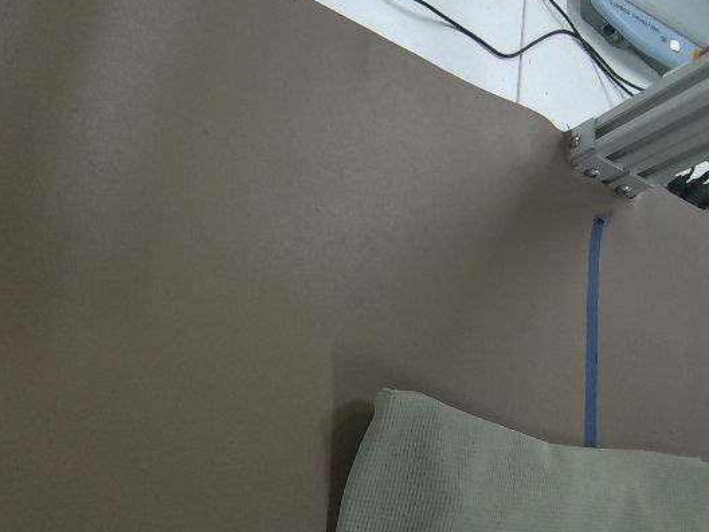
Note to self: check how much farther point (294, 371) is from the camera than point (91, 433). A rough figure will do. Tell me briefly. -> by 2 inches
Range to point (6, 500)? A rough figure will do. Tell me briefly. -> 9 inches, roughly.
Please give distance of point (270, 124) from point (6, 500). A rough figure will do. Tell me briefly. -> 8 inches or so.
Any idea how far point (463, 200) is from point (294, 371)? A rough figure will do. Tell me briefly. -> Straight line: 6 inches.
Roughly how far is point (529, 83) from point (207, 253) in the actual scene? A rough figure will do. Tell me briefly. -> Roughly 17 inches.
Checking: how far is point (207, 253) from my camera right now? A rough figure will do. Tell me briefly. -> Looks like 12 inches.
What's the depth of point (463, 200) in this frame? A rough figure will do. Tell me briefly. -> Looks like 16 inches.
